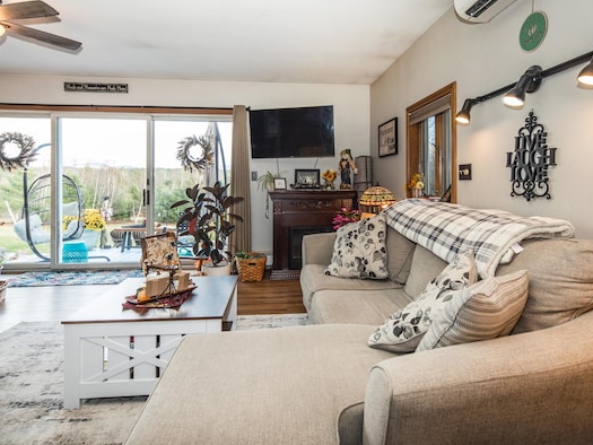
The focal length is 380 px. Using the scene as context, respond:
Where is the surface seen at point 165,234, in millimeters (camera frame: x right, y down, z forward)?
(-1225, 110, 3634)

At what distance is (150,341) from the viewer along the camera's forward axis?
1933 mm

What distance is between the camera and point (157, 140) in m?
5.27

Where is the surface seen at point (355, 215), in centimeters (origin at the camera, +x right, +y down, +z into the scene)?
(65, -8, 421)

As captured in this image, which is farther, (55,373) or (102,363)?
(55,373)

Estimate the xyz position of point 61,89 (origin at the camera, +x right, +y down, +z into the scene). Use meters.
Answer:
(-3.03, -1.72, 5.04)

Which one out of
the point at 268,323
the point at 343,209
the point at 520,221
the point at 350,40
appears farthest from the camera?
the point at 343,209

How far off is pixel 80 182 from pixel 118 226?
75 cm

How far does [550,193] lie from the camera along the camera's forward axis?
6.47ft

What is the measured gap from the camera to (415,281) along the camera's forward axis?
2.28 meters

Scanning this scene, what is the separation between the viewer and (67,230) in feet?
17.2

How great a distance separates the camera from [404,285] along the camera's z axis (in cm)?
254

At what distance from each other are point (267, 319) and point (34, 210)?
3.96 metres

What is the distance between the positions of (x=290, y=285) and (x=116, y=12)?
3.06 metres

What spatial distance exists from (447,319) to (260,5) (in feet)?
9.36

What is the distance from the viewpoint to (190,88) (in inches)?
203

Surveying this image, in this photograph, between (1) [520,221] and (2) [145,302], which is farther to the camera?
(2) [145,302]

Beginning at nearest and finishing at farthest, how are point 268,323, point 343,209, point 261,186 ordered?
point 268,323, point 343,209, point 261,186

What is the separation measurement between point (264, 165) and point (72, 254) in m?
2.84

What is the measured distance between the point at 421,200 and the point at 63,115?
15.5ft

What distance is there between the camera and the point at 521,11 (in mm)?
2183

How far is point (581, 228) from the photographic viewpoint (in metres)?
1.79

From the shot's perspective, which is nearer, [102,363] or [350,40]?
[102,363]
